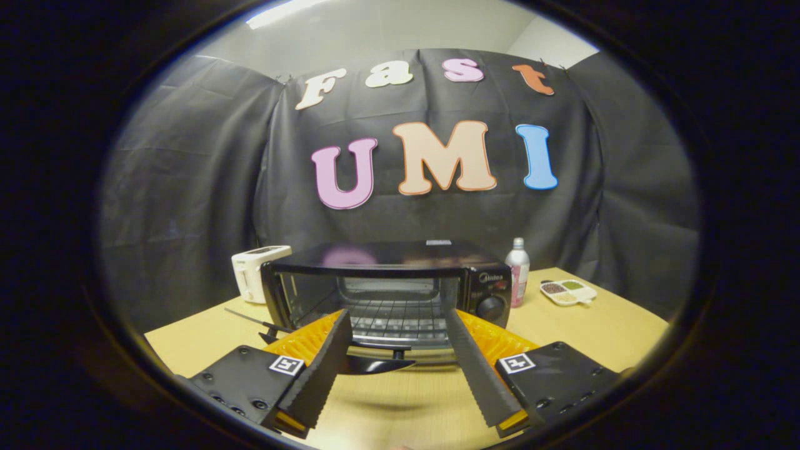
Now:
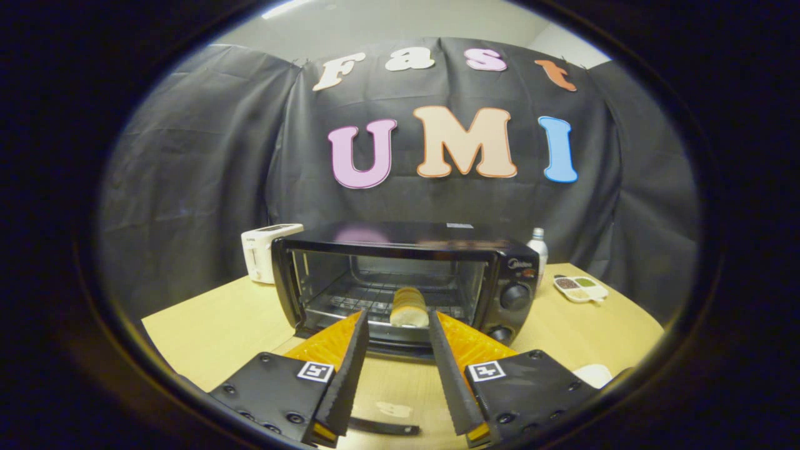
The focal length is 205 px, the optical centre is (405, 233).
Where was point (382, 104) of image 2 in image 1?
[362, 123]
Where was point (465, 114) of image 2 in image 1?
[443, 128]
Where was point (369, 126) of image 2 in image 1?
[350, 146]
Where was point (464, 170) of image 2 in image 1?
[444, 185]
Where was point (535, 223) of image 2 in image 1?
[517, 232]
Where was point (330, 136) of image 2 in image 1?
[313, 157]
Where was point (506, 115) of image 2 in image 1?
[484, 127]
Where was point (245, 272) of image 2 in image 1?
[237, 293]
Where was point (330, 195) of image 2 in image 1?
[316, 216]
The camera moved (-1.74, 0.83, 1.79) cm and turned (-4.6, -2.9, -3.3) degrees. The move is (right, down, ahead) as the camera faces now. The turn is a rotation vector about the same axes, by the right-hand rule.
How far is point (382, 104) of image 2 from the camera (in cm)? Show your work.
Same point in image 1: (362, 123)
Lens distortion: too large to triangulate
Depth ≈ 65.5 cm
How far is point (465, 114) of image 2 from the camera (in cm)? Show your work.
Same point in image 1: (443, 128)
Lens distortion: too large to triangulate
Depth ≈ 59.1 cm
